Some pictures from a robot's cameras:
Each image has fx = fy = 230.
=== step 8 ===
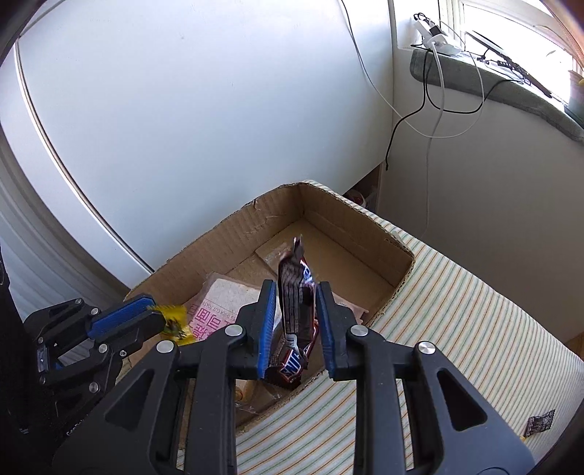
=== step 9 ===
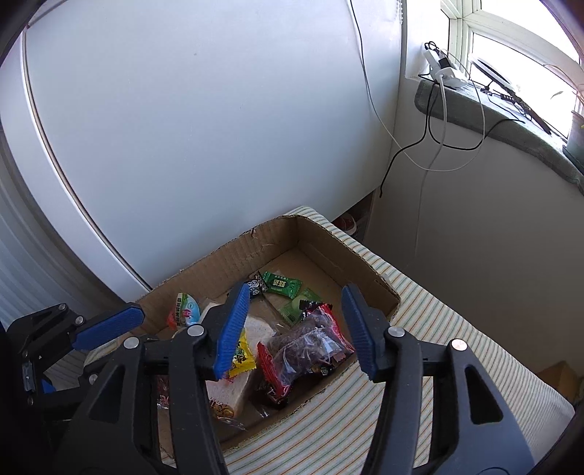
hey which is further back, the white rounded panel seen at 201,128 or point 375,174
point 375,174
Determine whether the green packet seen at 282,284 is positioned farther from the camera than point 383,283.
yes
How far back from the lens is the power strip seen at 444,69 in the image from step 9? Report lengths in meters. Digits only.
0.313
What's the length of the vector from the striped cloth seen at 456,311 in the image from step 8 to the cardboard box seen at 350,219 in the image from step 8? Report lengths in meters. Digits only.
0.157
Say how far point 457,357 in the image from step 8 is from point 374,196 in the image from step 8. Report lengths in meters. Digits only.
0.614
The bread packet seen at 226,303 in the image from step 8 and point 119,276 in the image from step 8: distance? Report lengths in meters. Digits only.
0.167
